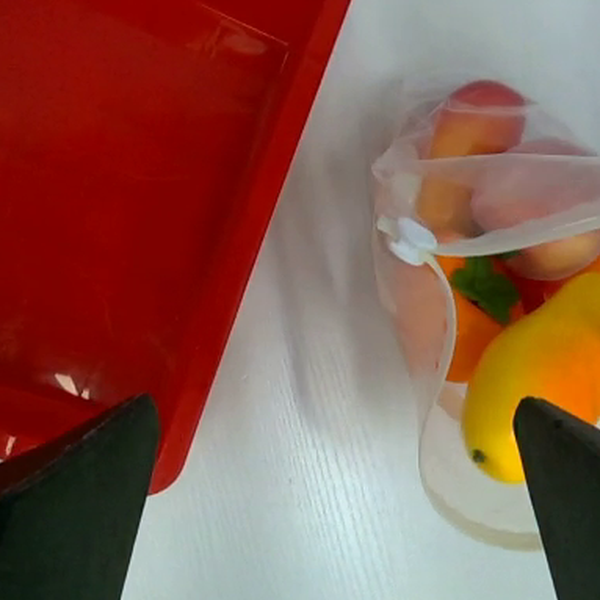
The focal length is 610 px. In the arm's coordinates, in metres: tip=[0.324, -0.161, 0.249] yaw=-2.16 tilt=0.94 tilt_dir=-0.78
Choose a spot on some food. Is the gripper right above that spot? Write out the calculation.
Food: pixel (563, 354)
Spot straight below the gripper: (245, 386)
Offset right in the picture ~ 0.138 m
Offset up in the picture ~ 0.020 m
Picture right, in the arm's axes = (cos(yaw), sin(yaw)) = (cos(-2.16), sin(-2.16)) = (-0.556, -0.831)
Picture up, in the arm's axes = (-sin(yaw), cos(yaw)) = (0.831, -0.556)
Move = offset right * picture right + offset up * picture up = 0.138 * (-0.556, -0.831) + 0.020 * (0.831, -0.556) = (-0.060, -0.126) m
New position = tip + move = (0.324, -0.161) + (-0.060, -0.126) = (0.264, -0.287) m
Length of the move = sqrt((-0.060)**2 + (-0.126)**2) = 0.140 m
Lined up (within 0.02 m)? 0.140 >= 0.02, so no
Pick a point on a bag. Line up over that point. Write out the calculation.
Bag: pixel (483, 180)
Spot straight below the gripper: (245, 386)
Offset right in the picture ~ 0.120 m
Offset up in the picture ~ 0.116 m
Picture right, in the arm's axes = (cos(yaw), sin(yaw)) = (cos(-2.16), sin(-2.16)) = (-0.556, -0.831)
Picture up, in the arm's axes = (-sin(yaw), cos(yaw)) = (0.831, -0.556)
Move = offset right * picture right + offset up * picture up = 0.120 * (-0.556, -0.831) + 0.116 * (0.831, -0.556) = (0.030, -0.164) m
New position = tip + move = (0.324, -0.161) + (0.030, -0.164) = (0.354, -0.325) m
Length of the move = sqrt(0.030**2 + (-0.164)**2) = 0.167 m
Lined up to begin with (within 0.02 m)? 0.167 >= 0.02, so no
